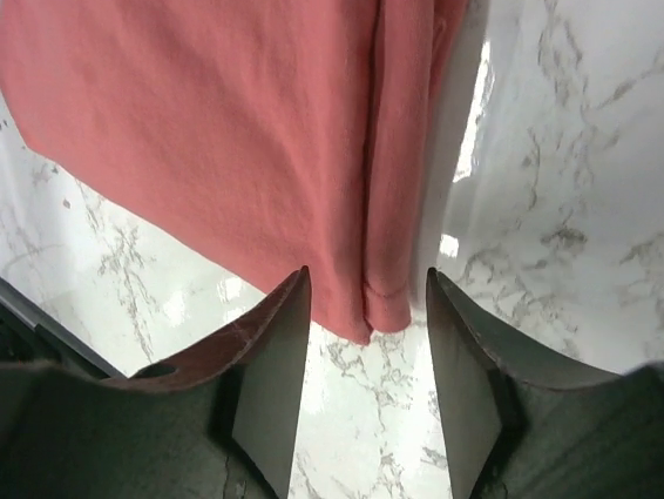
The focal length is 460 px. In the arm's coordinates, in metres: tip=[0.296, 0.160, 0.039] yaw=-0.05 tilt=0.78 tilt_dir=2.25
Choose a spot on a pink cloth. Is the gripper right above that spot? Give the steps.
Pink cloth: pixel (236, 85)
Going straight down, the gripper lands at: (386, 269)
Error right in the picture ~ -0.062 m
Error up in the picture ~ 0.061 m
Picture right, in the arm's axes = (cos(yaw), sin(yaw)) = (cos(-0.05), sin(-0.05)) = (0.999, -0.050)
Picture up, in the arm's axes = (-sin(yaw), cos(yaw)) = (0.050, 0.999)
Move = error right * picture right + error up * picture up = -0.062 * (0.999, -0.050) + 0.061 * (0.050, 0.999) = (-0.059, 0.064) m
New position = tip + move = (0.296, 0.160) + (-0.059, 0.064) = (0.237, 0.224) m
Distance to move = sqrt((-0.059)**2 + 0.064**2) = 0.087 m
Lined up (within 0.02 m)? 0.087 >= 0.02, so no
